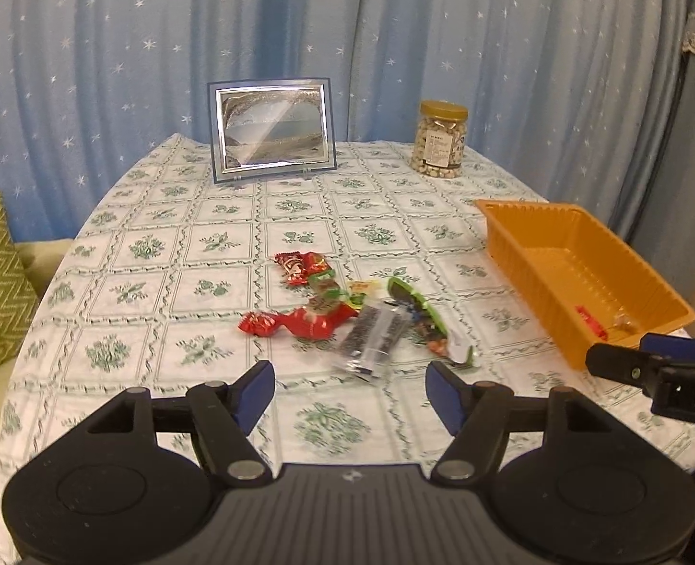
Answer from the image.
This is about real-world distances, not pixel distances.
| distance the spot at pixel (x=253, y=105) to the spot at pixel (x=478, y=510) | 24.0 in. |
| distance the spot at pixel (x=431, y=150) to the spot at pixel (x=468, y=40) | 15.5 in. |
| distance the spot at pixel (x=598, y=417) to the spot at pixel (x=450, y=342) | 8.8 in. |
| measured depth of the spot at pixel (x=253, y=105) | 20.8 in. |
